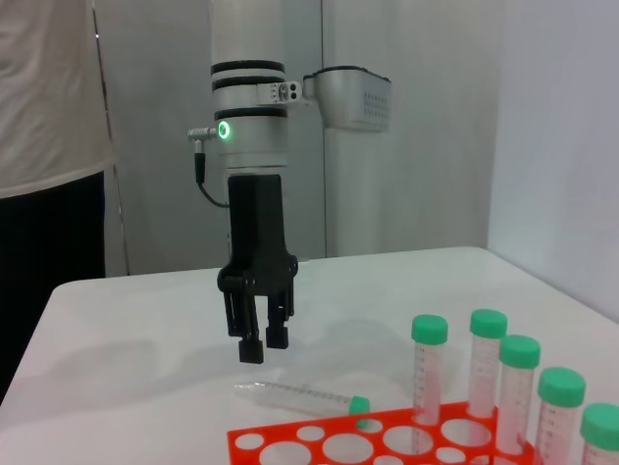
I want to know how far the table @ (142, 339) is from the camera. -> 61.6 centimetres
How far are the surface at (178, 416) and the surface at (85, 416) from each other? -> 7.4 centimetres
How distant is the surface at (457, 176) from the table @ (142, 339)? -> 61.1 centimetres
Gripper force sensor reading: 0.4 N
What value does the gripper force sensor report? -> 0.4 N
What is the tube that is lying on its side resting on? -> The tube that is lying on its side is resting on the white table.
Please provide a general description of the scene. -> A robotic arm with a black gripper is positioned above a white table, with plain light-coloured walls or panels behind it. In the foreground, several clear tubes with green caps stand in a red rack, while another such tube lies on the table. Part of a person in a light top and dark trousers is visible at the left edge.
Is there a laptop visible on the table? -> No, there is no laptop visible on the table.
